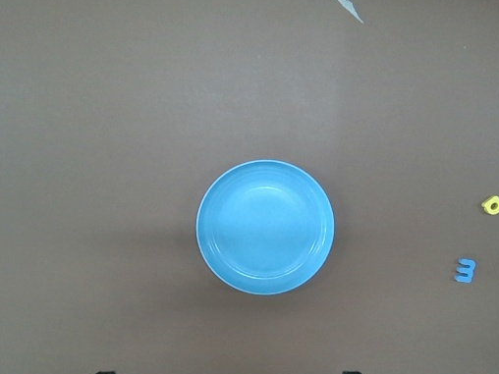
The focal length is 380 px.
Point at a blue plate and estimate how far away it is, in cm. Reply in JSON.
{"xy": [265, 228], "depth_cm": 56.1}
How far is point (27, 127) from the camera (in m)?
0.529
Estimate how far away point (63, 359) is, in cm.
60.4
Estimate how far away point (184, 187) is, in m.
0.552
